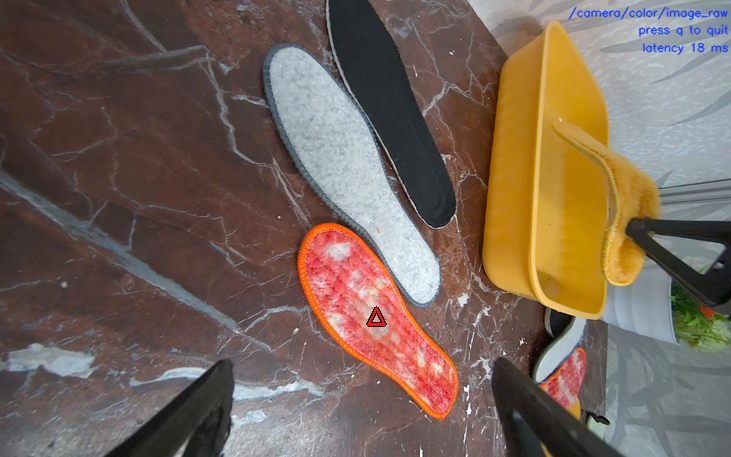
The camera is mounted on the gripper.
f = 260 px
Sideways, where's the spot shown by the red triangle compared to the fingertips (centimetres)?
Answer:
right: 1.1 cm
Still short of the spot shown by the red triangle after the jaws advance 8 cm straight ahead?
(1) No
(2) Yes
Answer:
(2)
